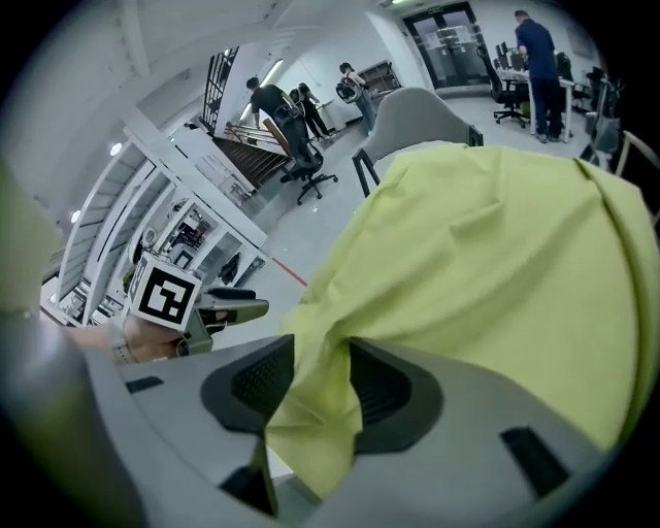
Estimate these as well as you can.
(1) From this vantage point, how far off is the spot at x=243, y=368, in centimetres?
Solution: Its depth is about 6.4 centimetres.
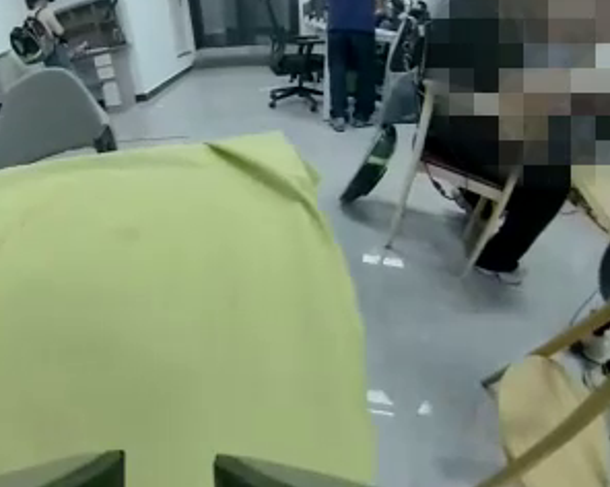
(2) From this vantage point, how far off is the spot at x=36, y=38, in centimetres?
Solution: Its depth is about 193.0 centimetres.
